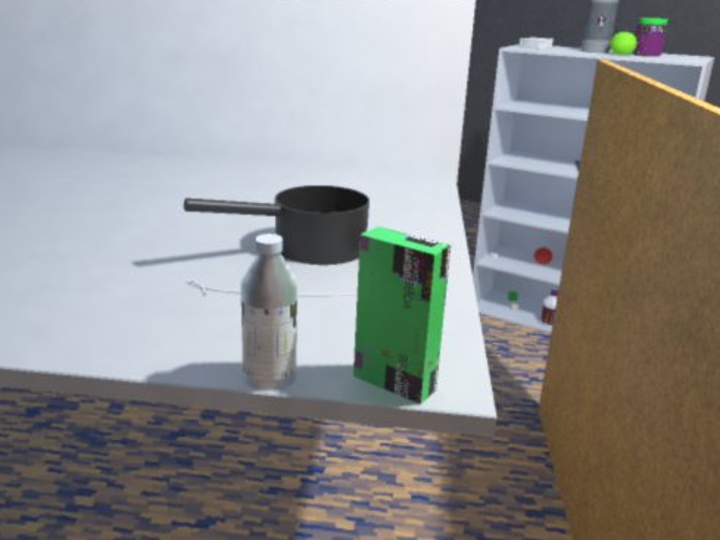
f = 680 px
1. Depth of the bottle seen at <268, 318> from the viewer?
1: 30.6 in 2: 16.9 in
1: 30.6 in
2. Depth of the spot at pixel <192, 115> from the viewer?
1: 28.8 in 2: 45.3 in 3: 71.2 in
3: 71.2 in
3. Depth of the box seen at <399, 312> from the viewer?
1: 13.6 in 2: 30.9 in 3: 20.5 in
2: 30.9 in
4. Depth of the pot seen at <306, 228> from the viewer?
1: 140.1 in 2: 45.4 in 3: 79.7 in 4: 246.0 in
2: 45.4 in
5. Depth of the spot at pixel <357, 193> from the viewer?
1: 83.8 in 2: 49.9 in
2: 49.9 in
